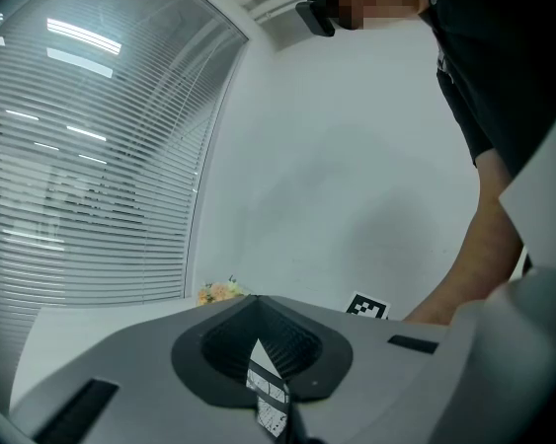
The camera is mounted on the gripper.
camera depth of the spot at pixel (162, 192) (m) = 0.445
the spot at pixel (159, 214) camera range (m) = 0.441
depth difference (the spot at pixel (228, 225) farther than the spot at pixel (244, 321)) (m) = 0.668
the spot at pixel (170, 168) ↔ the spot at pixel (155, 300) distance (m) = 0.507
direct distance the spot at pixel (228, 225)–the spot at pixel (159, 214) (m) = 0.354
the spot at pixel (170, 168) z distance from camera (m) = 0.463
